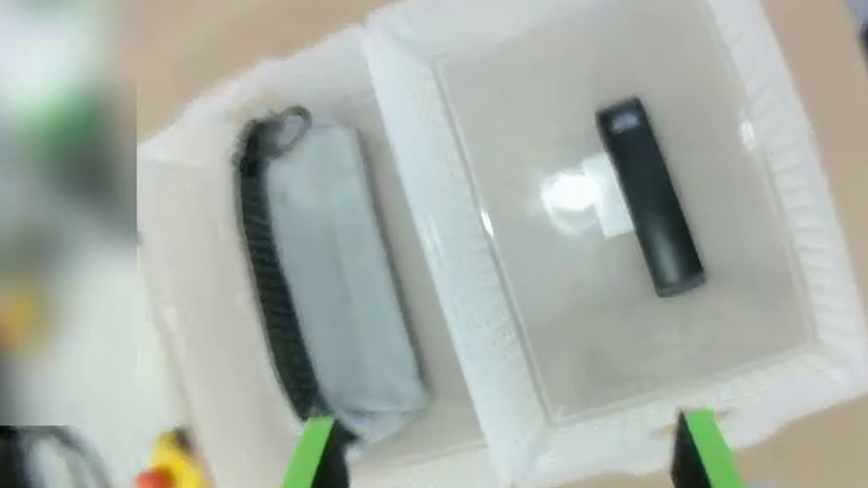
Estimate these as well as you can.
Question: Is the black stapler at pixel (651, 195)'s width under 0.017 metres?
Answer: No.

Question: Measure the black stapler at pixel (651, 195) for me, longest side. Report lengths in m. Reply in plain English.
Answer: Around 0.112 metres long.

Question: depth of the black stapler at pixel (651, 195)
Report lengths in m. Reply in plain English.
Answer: It's about 0.339 metres away.

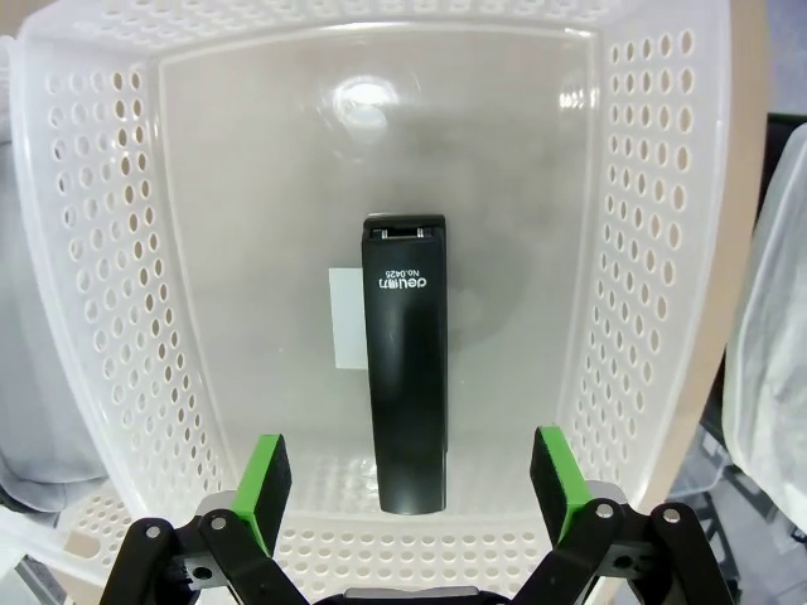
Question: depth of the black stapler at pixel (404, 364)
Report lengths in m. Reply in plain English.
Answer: It's about 0.158 metres away.

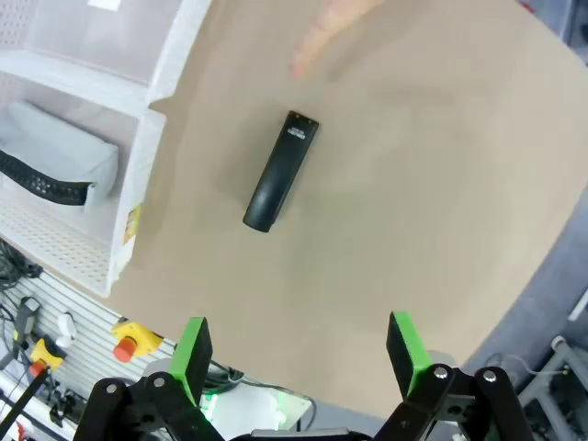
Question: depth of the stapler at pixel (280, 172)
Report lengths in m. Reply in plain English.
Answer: It's about 0.296 metres away.

